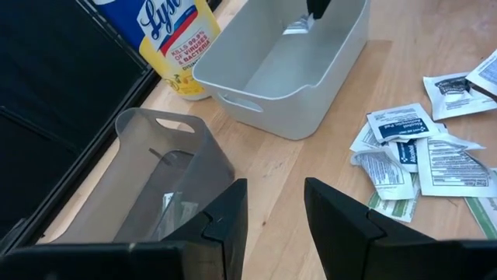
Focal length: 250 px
Question: Trimming the image from the bottom edge upward, which of the green-striped strip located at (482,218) or the white printed packet located at (458,100) stays visible longer?
Answer: the white printed packet

Question: Suppose the left side of the image were blacked out. Would the white printed packet located at (458,100) be hidden?
Answer: no

